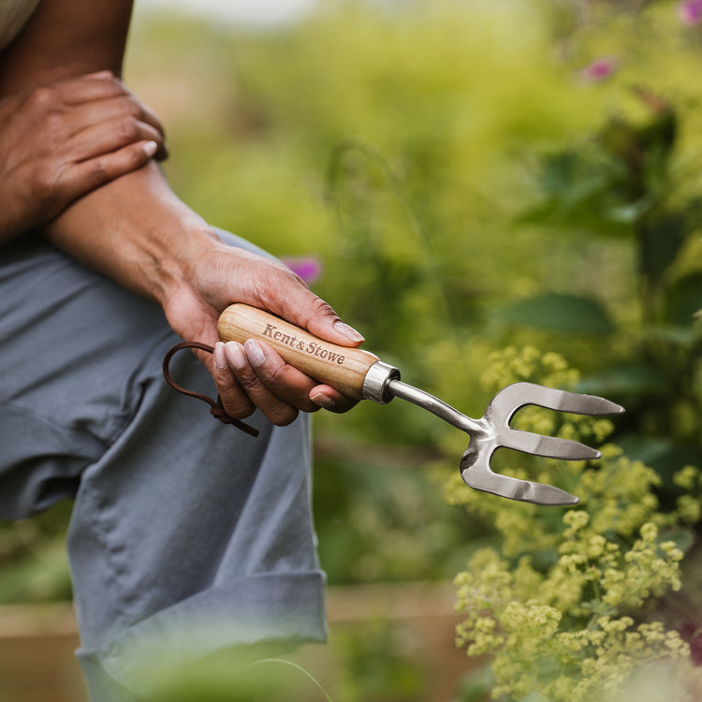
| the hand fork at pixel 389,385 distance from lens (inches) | 34.9 |
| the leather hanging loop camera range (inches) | 37.6 |
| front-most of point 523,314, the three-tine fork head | three-tine fork head |
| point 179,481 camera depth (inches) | 40.6 |
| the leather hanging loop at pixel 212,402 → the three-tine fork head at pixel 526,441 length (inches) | 9.2 |
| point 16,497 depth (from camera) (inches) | 42.7 |
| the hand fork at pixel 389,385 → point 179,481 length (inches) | 9.1 |
